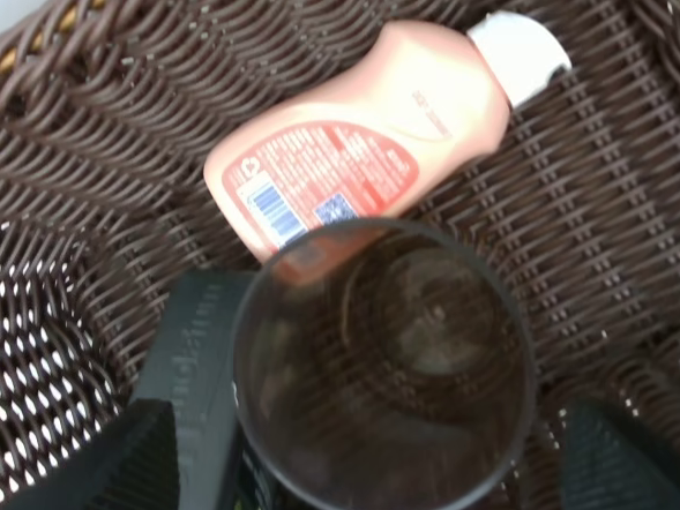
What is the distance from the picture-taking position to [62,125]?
21.0cm

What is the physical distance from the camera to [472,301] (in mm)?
253

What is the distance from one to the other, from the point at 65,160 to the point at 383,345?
12.7cm

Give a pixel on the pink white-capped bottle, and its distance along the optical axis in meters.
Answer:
(368, 132), 0.213 meters

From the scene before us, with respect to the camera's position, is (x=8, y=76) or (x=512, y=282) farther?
(x=512, y=282)

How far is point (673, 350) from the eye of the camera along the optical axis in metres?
0.24

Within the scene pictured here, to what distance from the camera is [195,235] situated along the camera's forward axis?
275mm

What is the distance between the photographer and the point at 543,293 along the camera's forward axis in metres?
0.25

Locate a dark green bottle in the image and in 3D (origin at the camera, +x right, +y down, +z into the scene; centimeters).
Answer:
(200, 373), at (-4.1, 3.5, 20.7)

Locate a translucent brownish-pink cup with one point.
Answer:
(385,368)

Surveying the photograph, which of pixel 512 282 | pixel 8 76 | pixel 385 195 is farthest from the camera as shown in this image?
pixel 512 282

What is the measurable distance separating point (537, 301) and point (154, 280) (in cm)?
14.8

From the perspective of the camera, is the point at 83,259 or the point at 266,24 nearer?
the point at 266,24

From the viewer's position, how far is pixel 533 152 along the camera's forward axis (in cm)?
24.5

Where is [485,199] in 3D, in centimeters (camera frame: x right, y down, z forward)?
(5.2, -2.0, 25.1)

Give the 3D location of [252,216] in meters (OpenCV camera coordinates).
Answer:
(-0.028, -0.012, 0.222)

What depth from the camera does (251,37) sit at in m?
0.20

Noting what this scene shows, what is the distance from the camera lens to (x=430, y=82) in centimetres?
20.8

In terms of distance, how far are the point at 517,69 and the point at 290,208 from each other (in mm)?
80

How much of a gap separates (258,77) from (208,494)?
124 mm
